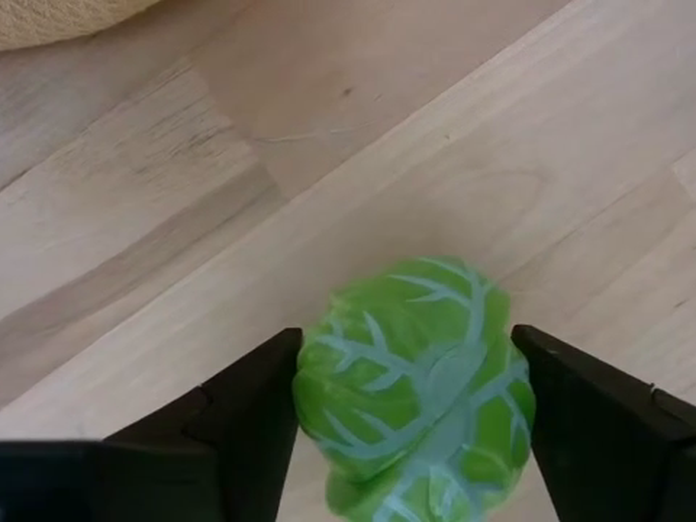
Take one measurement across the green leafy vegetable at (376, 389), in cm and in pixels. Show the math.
True span ≈ 4.2 cm
Edge pixels: (293, 389), (531, 389)
Span in pixels = 531 − 293 = 238 px
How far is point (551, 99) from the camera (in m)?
0.11
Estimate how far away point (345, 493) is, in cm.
7.8
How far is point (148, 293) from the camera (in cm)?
11.2
